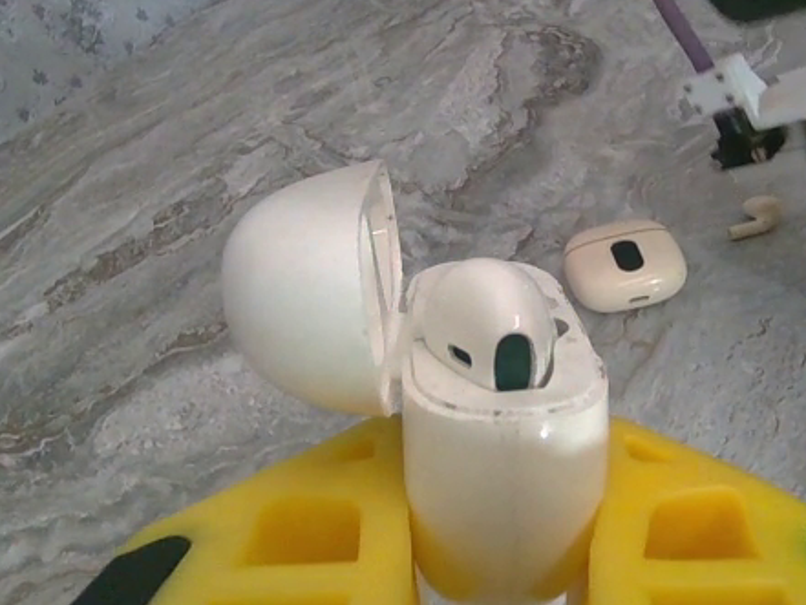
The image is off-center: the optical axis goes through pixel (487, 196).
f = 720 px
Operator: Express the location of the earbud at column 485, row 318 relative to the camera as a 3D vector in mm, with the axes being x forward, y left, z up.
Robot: (66, 0, -11)
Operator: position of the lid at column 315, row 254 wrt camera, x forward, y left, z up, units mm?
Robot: (67, 16, -5)
